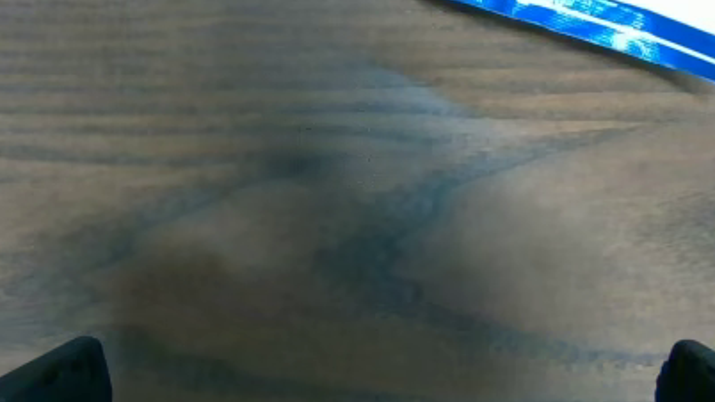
(1) For this image, determine the depth of the point at (x=473, y=194). Give it in inches.
Solution: 7.1in or so.
(2) Looking at this photo, what's the depth of the point at (x=269, y=91)? Give it in inches.
Solution: Roughly 7.4in.
(3) Length of the straight line joining the point at (x=473, y=194) and the point at (x=664, y=155)? Give it in inches.
Solution: It's about 2.6in.
(4) What distance is there between the point at (x=541, y=347) and the point at (x=269, y=91)? Give it in inches.
Solution: I get 4.5in.
(5) Say the depth of the point at (x=664, y=155). Give it in inches.
Solution: Around 7.4in.
(6) Find out if the point at (x=171, y=328) is farther than 3in from the camera
Solution: yes
(7) Depth of the point at (x=472, y=308) from the viewer? Give it in inches.
Solution: 6.7in or so.
(8) If I'm looking through this camera, how far away is the point at (x=610, y=383)? Give it in inches.
Solution: 6.6in from the camera.
